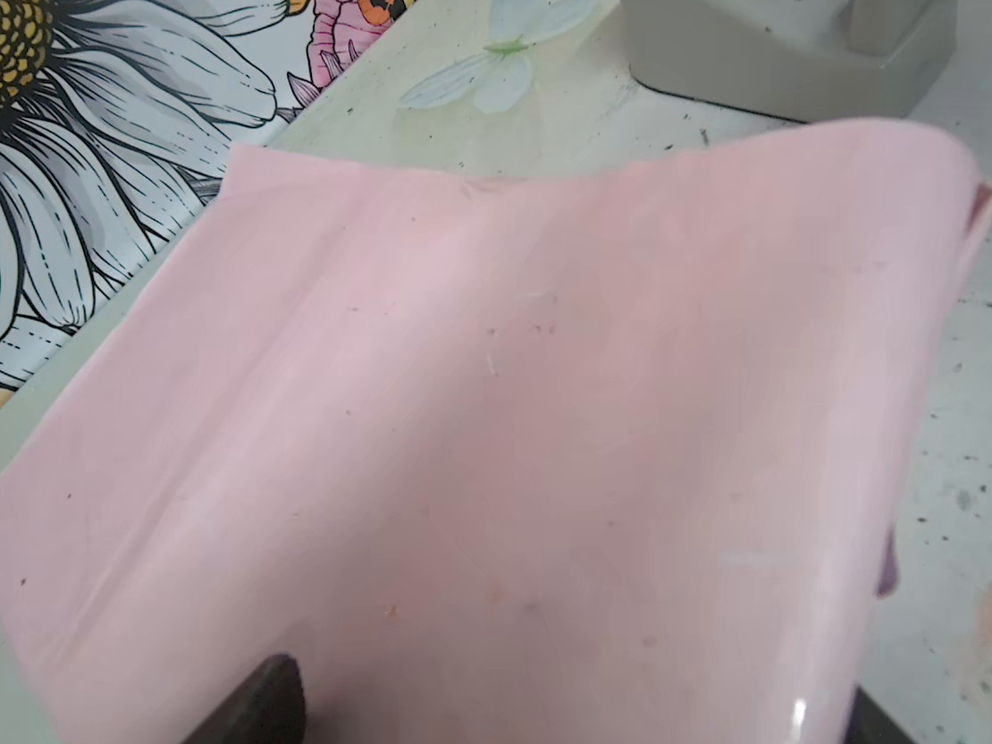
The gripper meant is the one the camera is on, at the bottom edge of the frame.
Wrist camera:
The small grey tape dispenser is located 21 cm from the end effector's fingertips.
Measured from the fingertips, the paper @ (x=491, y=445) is 4 cm away.
